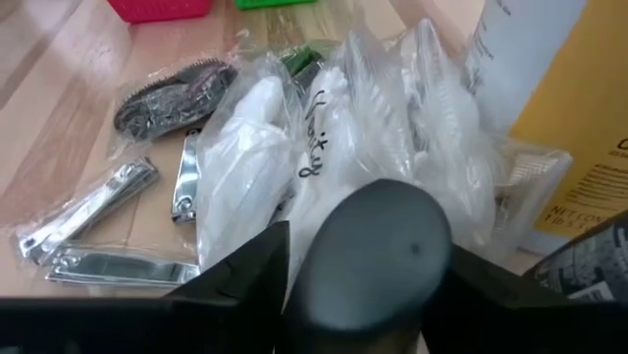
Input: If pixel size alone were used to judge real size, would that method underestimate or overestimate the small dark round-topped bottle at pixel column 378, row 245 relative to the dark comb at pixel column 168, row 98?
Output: Overestimate.
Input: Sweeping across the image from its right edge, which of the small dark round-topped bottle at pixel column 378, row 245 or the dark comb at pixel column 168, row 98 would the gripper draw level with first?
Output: The small dark round-topped bottle.
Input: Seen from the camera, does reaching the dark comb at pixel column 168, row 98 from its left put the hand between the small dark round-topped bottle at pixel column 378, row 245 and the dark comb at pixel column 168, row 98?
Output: No.
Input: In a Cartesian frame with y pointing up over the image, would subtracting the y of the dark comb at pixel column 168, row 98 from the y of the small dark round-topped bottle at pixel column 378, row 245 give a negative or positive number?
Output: Negative.
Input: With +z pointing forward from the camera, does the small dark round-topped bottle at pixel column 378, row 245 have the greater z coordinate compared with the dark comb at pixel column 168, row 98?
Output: No.
